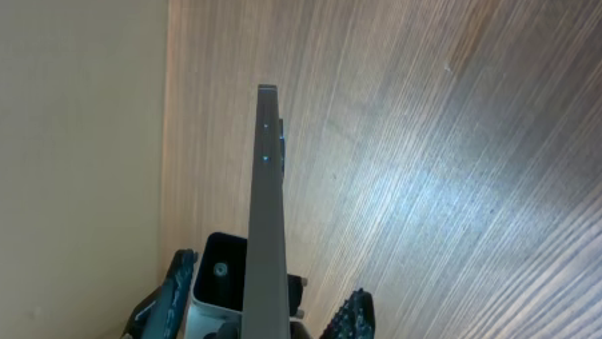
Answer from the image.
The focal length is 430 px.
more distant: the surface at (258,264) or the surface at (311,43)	The surface at (311,43)
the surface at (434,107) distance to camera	15.1 inches
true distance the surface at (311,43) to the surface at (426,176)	6.9 inches
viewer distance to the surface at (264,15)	18.6 inches
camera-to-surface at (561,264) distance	14.2 inches
